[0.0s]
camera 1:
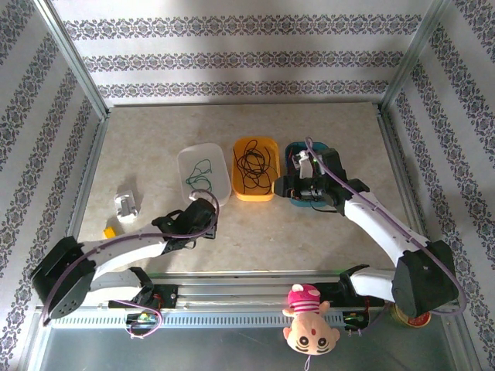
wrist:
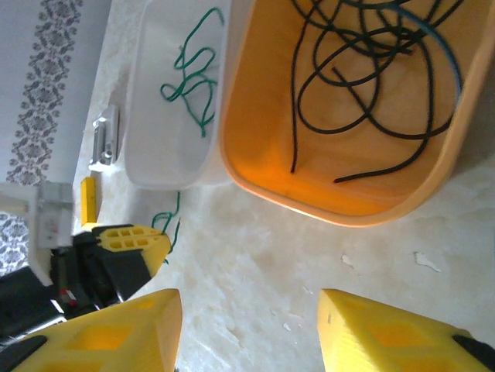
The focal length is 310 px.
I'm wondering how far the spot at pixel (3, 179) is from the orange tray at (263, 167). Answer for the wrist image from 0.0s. 24.5 inches
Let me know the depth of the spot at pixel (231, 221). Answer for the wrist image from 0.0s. 12.3 inches
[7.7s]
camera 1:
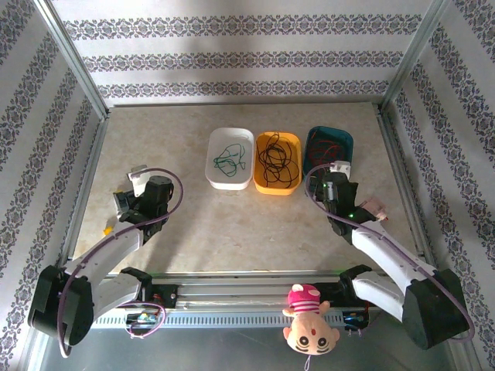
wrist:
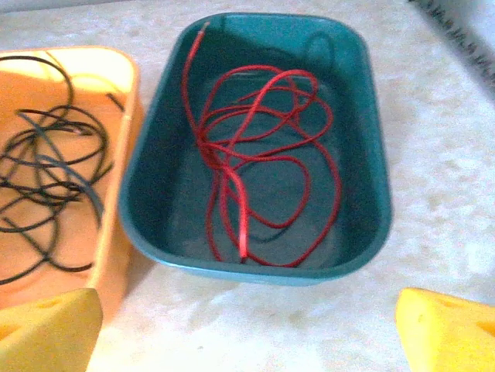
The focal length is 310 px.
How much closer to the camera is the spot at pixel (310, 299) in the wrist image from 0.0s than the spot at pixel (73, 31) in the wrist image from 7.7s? 5.7 inches
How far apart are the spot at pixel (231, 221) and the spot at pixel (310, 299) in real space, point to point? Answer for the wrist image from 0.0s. 4.4 inches
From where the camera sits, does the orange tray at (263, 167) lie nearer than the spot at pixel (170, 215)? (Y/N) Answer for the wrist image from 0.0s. Y
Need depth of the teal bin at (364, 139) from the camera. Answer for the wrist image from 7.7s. 8.8 inches
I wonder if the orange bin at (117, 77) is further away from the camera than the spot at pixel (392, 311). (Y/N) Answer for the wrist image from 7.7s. Y
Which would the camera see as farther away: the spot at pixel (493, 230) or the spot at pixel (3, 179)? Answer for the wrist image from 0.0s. the spot at pixel (3, 179)
